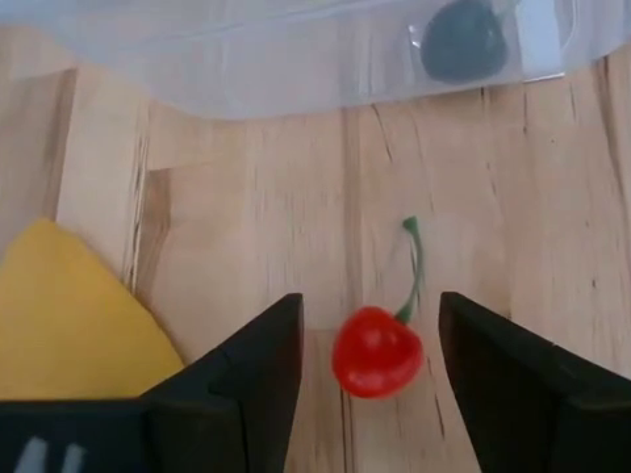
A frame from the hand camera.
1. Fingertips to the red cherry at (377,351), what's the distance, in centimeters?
approx. 1.3 cm
